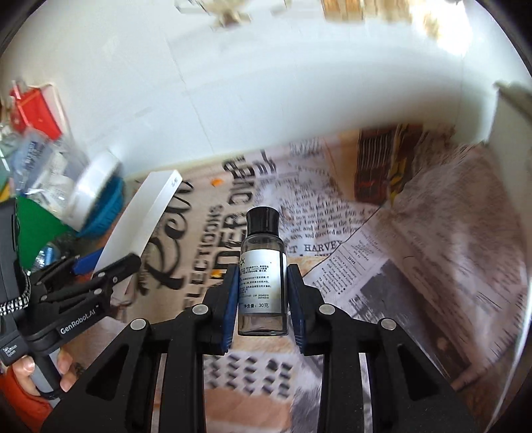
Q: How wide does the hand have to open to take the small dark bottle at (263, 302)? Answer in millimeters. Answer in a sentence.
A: A gripper closing on the small dark bottle at (263, 302) needs an opening of about 25 millimeters.
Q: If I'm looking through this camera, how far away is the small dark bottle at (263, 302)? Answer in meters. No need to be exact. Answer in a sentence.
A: The small dark bottle at (263, 302) appears at a camera distance of 0.10 meters.
